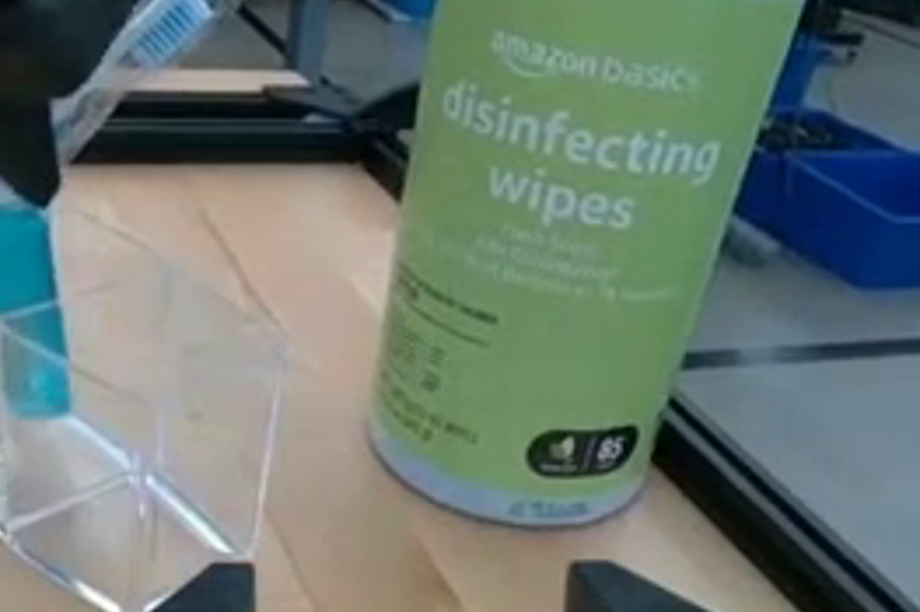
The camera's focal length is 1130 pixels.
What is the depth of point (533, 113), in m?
0.32
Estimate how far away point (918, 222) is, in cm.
268.9
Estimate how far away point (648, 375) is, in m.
0.37
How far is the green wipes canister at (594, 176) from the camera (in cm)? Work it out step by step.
Physical size ≈ 10.0 cm
Opposite edges: (413, 133), (733, 209)
Size in pixels = √((733 - 413)² + (209 - 133)²) = 329 px
Distance = focal length · physical size / size in pixels = 1130 · 10.0 / 329 = 34.3 cm
